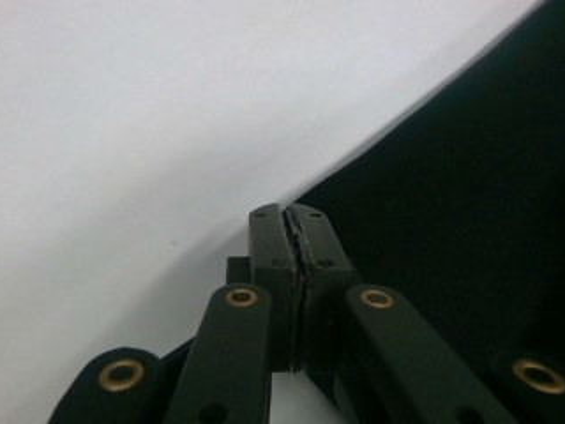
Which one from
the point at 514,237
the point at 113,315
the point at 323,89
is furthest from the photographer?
the point at 323,89

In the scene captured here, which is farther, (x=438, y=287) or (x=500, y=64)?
(x=500, y=64)

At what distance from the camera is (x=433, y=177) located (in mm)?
157

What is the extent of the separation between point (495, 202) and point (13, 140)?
7.58 inches

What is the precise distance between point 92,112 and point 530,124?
0.187 meters

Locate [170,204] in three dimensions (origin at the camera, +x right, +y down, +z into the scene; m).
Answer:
(-0.042, -0.003, 0.141)

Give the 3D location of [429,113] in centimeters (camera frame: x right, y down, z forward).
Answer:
(6.3, -4.2, 16.9)

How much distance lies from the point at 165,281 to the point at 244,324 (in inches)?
2.81

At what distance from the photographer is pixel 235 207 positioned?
0.467 ft

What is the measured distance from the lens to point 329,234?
0.098 m

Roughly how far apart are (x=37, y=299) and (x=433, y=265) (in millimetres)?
136

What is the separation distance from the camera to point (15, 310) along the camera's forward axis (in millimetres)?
121

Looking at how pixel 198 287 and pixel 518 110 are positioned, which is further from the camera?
pixel 518 110

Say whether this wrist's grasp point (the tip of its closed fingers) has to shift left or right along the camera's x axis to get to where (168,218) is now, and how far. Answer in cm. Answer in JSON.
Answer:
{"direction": "left", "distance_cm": 4.2}

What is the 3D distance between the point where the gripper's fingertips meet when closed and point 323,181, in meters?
0.043

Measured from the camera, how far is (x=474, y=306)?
131 mm

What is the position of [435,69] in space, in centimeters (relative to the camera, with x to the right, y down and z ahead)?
(6.8, -6.3, 17.6)

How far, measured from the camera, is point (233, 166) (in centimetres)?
14.9

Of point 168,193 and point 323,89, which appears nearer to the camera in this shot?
point 168,193

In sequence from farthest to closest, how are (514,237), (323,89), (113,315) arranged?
1. (323,89)
2. (514,237)
3. (113,315)

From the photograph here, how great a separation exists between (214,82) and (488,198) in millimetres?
121

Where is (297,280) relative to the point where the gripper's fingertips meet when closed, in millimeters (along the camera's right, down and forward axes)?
(3, 7, -30)

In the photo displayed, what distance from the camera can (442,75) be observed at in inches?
6.92

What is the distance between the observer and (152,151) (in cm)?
14.9

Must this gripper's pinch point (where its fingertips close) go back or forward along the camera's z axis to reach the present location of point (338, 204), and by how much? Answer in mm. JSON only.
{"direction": "forward", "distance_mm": 30}

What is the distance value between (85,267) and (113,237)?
0.046 ft

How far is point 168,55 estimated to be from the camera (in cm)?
16.9
